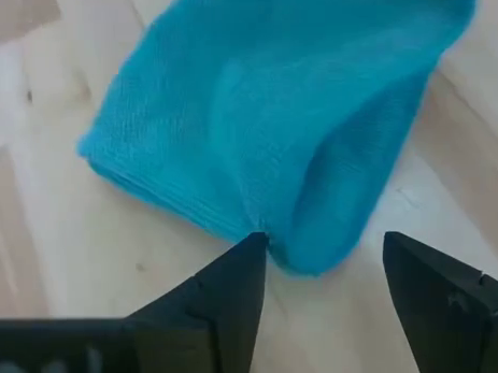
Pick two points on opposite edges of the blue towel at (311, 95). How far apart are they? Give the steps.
Real size ≈ 14.1 cm
Edges: (158, 18), (403, 142)
Apparent size = √((403 − 158)² + (142 − 18)²) = 275 px
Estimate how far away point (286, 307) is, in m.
0.14
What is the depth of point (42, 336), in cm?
3.4
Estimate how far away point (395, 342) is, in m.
0.14
